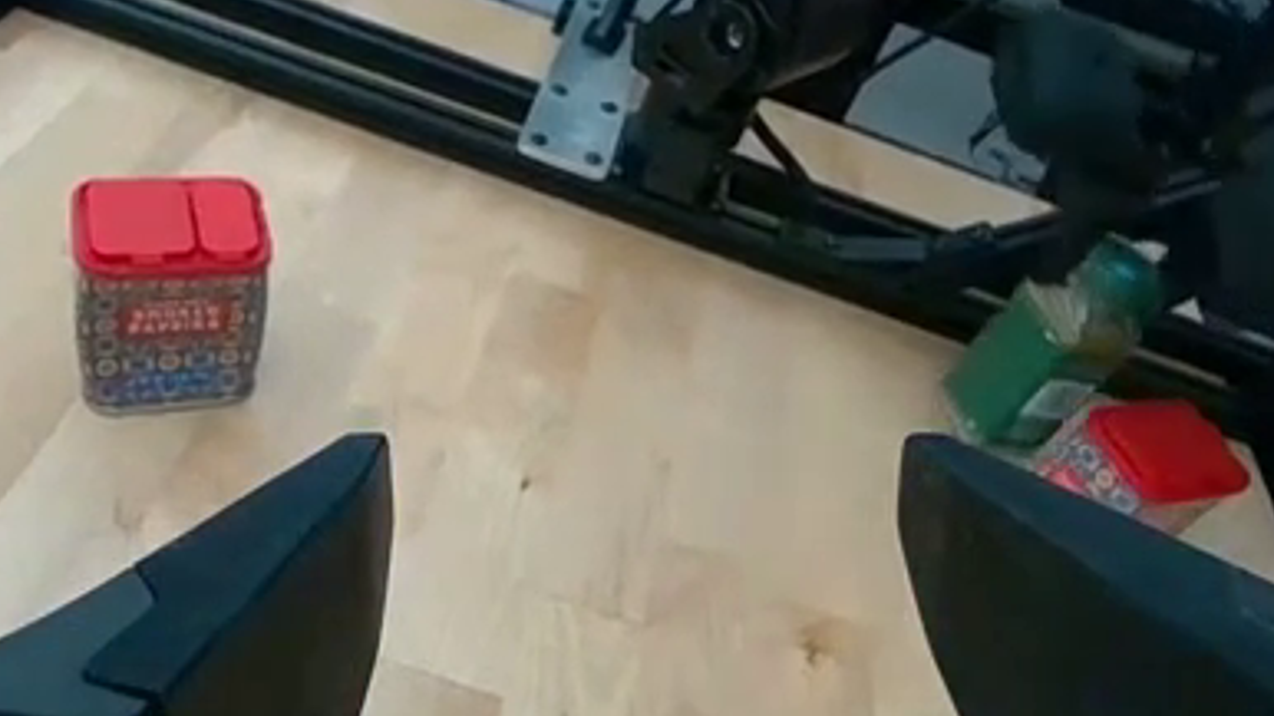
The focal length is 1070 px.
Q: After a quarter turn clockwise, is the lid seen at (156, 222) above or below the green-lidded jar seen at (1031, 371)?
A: above
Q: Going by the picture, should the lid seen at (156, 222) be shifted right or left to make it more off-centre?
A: left
